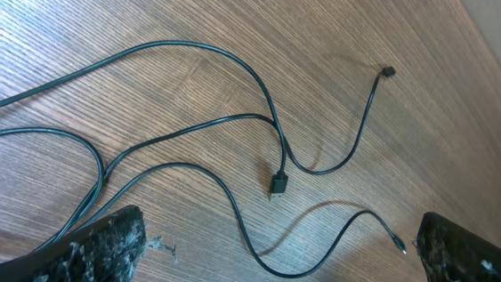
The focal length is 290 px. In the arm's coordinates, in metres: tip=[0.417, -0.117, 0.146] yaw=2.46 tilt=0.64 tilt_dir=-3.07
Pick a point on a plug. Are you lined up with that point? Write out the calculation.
Plug: pixel (279, 179)
Where the gripper would land if lowered vertically: (190, 156)
Offset right in the picture ≈ 0.076 m
Offset up in the picture ≈ -0.024 m
Picture right, in the arm's axes = (cos(yaw), sin(yaw)) = (cos(2.46), sin(2.46)) = (-0.777, 0.630)
Picture up, in the arm's axes = (-sin(yaw), cos(yaw)) = (-0.630, -0.777)
Move = offset right · picture right + offset up · picture up = 0.076 · (-0.777, 0.630) + (-0.024) · (-0.630, -0.777) = (-0.044, 0.067) m
Goal = tip + move = (0.417, -0.117) + (-0.044, 0.067) = (0.373, -0.050) m
Distance to move = √((-0.044)² + 0.067²) = 0.080 m
Lined up (within 0.02 m)? 0.080 ≥ 0.02, so no
